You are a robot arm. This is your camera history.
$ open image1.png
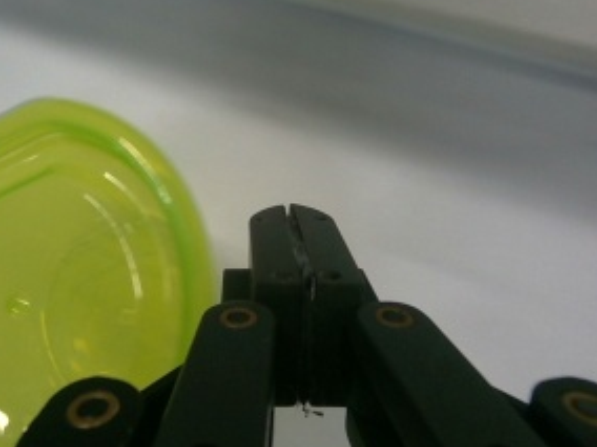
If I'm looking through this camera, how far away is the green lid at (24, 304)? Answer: Approximately 163 millimeters.
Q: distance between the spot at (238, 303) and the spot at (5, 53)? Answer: Approximately 199 millimeters.
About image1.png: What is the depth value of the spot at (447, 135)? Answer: Approximately 162 millimeters.
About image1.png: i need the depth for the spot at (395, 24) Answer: Approximately 172 millimeters.
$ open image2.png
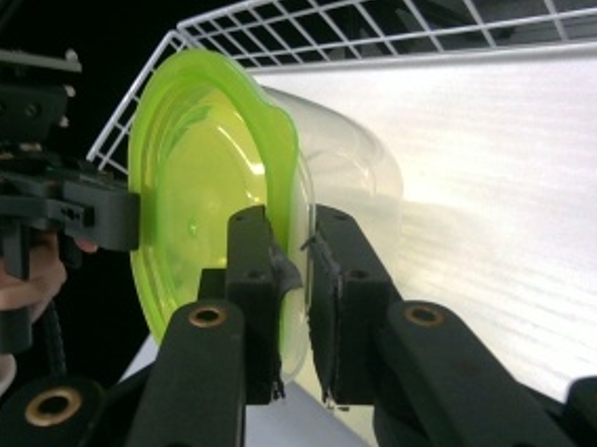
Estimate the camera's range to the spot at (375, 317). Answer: Approximately 77 millimeters.
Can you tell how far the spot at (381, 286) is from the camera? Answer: Approximately 77 millimeters.
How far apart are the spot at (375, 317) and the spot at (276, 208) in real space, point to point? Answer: Approximately 44 millimeters.
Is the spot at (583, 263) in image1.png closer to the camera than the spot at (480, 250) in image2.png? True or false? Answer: True.
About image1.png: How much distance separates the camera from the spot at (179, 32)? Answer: Approximately 187 millimeters.
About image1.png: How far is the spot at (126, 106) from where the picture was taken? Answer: Approximately 183 millimeters.
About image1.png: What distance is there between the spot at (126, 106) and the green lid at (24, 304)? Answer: Approximately 89 millimeters.
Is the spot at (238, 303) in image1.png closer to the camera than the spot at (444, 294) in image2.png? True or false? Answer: True.
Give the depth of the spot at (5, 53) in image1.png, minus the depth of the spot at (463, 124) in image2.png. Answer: -210 millimeters.
